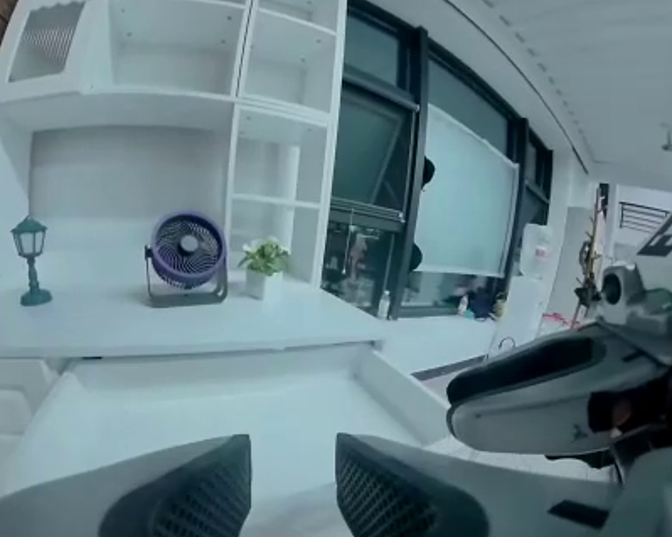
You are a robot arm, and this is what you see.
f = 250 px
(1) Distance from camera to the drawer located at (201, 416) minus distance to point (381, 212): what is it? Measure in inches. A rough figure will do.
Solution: About -52 in.
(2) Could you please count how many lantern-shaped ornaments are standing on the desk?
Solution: There is one lantern-shaped ornament on the desk.
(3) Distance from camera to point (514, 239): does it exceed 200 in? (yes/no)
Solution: No.
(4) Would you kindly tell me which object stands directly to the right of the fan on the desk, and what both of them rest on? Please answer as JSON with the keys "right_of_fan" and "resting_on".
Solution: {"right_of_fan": "potted plant", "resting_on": "desk"}
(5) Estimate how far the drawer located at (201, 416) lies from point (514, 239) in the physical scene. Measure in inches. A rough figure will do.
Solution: About 126 in.
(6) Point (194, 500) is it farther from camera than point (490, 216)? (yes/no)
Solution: No.
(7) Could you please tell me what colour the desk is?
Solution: The desk is white.
